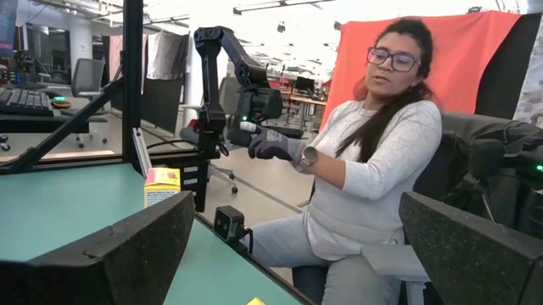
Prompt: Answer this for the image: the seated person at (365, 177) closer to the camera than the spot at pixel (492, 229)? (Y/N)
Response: N

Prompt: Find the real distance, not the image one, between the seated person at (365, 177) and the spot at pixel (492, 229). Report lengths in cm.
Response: about 55.0 cm

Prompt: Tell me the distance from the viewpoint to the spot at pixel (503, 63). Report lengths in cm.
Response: about 131.7 cm

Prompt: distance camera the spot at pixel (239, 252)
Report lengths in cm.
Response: about 43.4 cm

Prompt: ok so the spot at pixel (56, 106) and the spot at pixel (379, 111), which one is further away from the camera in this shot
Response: the spot at pixel (56, 106)

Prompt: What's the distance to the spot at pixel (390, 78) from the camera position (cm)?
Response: about 68.6 cm

